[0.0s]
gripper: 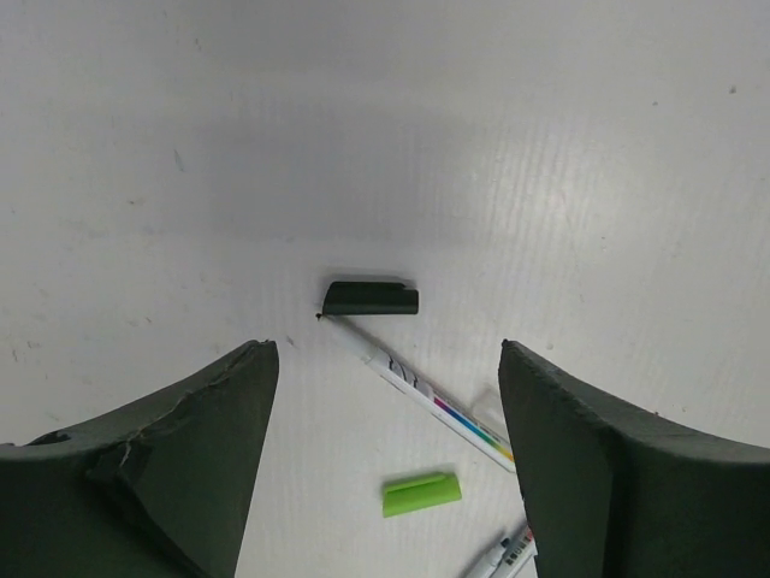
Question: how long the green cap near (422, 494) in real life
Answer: ~3.9 cm

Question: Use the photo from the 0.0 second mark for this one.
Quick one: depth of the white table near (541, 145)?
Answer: ~18.9 cm

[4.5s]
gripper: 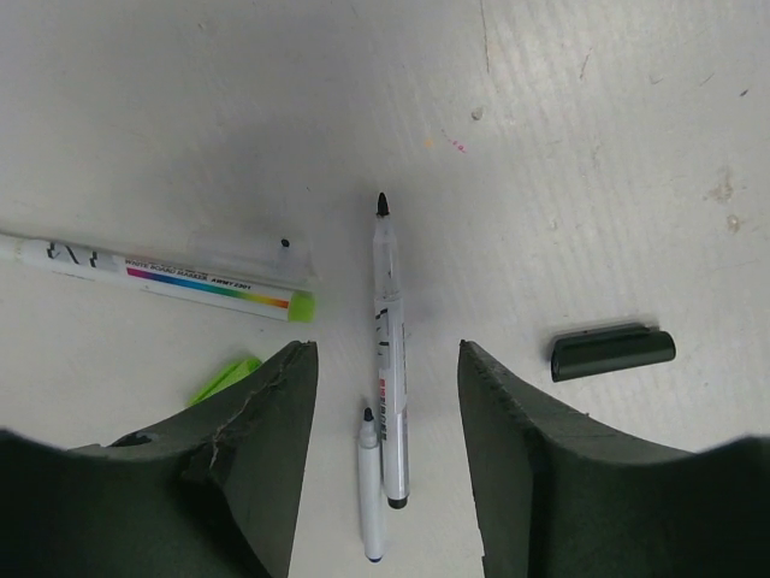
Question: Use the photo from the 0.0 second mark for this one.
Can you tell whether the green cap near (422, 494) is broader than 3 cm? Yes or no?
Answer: No

